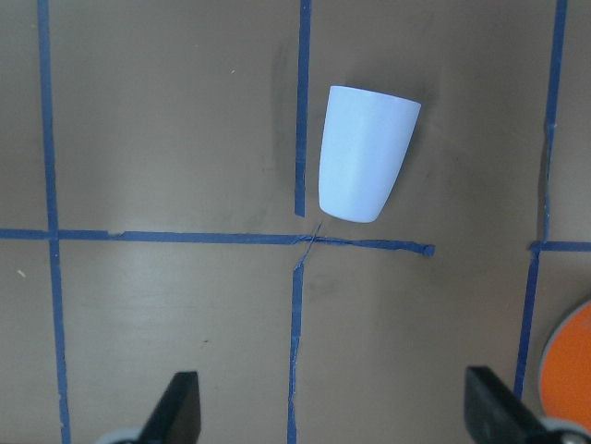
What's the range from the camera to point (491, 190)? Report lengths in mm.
Point (491, 190) sits about 421 mm away.

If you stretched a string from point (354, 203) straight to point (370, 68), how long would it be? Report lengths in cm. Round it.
approx 14 cm

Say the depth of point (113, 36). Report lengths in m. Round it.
About 0.40 m.

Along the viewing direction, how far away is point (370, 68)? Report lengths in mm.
Close to 405 mm.

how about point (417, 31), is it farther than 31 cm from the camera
yep

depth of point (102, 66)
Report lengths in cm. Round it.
Looks like 40 cm.

